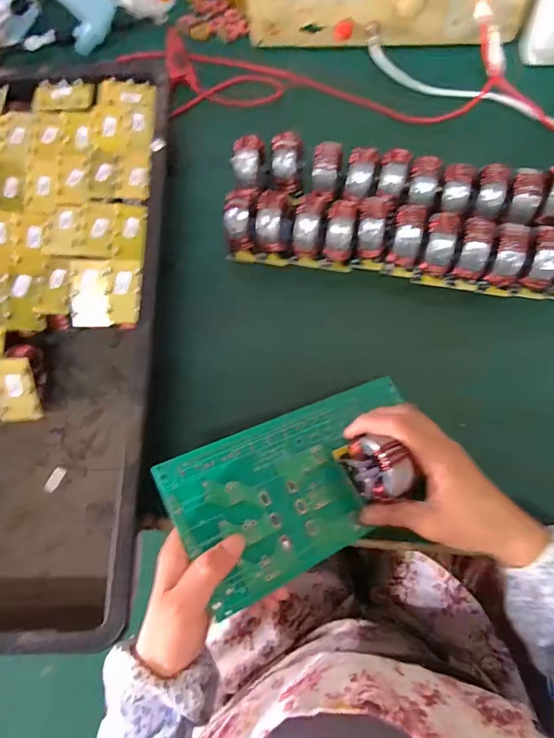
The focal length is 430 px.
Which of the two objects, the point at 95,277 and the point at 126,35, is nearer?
the point at 95,277

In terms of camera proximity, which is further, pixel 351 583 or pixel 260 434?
pixel 351 583

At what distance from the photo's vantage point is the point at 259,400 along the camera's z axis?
21.42 inches

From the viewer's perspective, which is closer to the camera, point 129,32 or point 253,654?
point 253,654

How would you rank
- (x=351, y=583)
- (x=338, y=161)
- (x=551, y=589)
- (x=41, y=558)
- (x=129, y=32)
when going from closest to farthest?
1. (x=551, y=589)
2. (x=41, y=558)
3. (x=338, y=161)
4. (x=351, y=583)
5. (x=129, y=32)

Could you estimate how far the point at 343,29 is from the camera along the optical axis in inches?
20.88

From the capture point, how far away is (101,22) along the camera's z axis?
557 mm

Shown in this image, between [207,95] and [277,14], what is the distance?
0.122 metres

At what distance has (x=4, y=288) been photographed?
412 mm

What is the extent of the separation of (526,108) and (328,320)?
12.95 inches

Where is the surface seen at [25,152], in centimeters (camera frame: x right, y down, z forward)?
(-25.4, -21.8, 46.2)

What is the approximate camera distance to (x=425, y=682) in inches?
9.59

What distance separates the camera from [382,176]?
0.430m

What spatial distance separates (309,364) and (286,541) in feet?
0.899

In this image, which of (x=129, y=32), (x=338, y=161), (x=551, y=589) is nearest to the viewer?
(x=551, y=589)

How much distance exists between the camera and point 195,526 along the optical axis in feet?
0.998

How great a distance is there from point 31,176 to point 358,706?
50.5 centimetres

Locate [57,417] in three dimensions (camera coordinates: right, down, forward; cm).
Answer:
(-21.1, 4.9, 42.7)

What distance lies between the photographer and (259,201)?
1.401ft

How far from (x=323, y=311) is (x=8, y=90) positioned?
407mm

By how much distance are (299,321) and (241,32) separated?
0.377m

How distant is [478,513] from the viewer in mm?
305

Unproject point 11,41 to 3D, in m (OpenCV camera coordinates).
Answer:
(-0.324, -0.401, 0.567)
